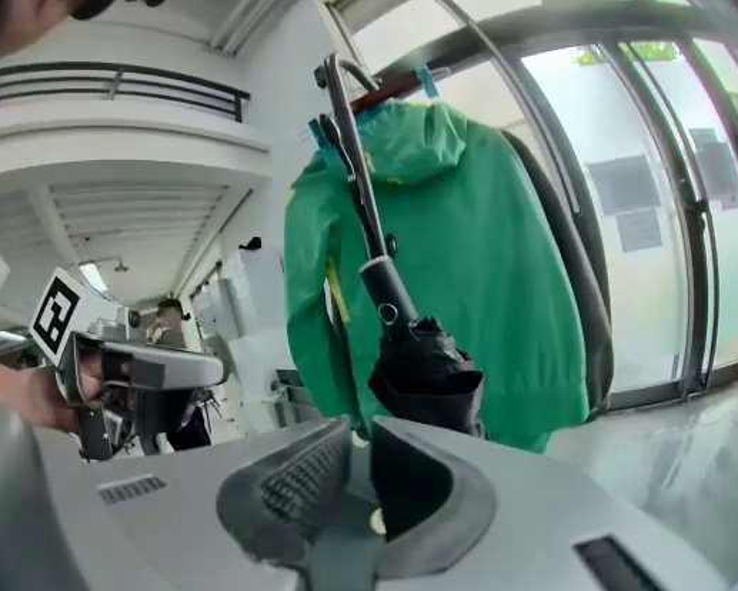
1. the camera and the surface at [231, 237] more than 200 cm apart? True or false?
true
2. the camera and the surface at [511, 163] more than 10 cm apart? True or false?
true
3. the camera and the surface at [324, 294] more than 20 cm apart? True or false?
true
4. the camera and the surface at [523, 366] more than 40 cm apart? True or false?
false
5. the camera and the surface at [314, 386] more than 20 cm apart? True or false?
true
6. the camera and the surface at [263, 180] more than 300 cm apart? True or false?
false
